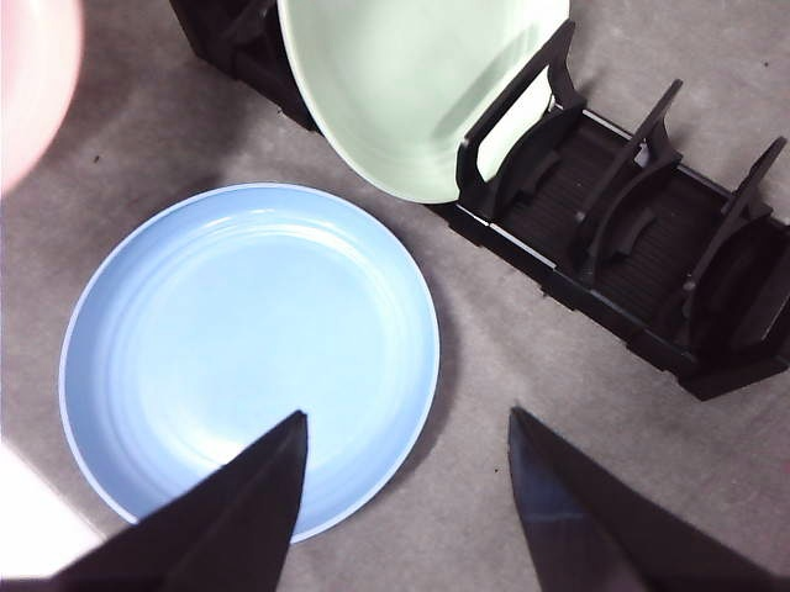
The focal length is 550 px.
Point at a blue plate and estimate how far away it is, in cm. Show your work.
Pixel: (259, 302)
Edge pixels: (66, 337), (436, 378)
Apparent size = sqrt((436 - 66)^2 + (378 - 337)^2) = 372 px
Actual size ≈ 19.9 cm
Depth = focal length * actual size / apparent size = 550 * 19.9 / 372 = 29.4 cm
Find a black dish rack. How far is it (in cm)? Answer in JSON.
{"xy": [673, 259], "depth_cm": 33.4}
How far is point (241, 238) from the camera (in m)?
0.337
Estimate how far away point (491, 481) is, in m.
0.296
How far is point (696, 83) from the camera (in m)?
0.381
